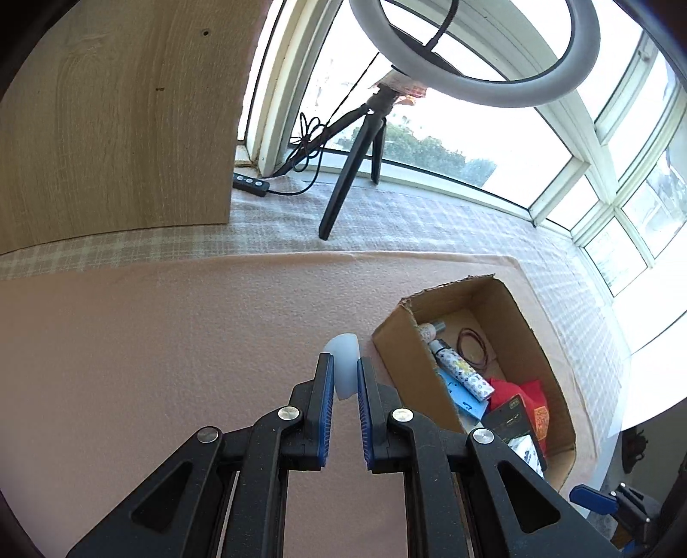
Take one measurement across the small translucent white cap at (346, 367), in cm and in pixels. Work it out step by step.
Real size ≈ 3.0 cm
Opposite edges: (337, 335), (355, 394)
Apparent size = √((355 - 337)² + (394 - 335)²) = 62 px
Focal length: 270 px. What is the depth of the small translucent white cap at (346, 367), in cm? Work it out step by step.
Distance from the camera = focal length · real size / apparent size = 270 · 3.0 / 62 = 13.1 cm
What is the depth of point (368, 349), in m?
0.236
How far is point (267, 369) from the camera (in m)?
0.194
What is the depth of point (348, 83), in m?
0.281
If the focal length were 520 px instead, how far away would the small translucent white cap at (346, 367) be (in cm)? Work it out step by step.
Distance from the camera = focal length · real size / apparent size = 520 · 3.0 / 62 = 25.2 cm
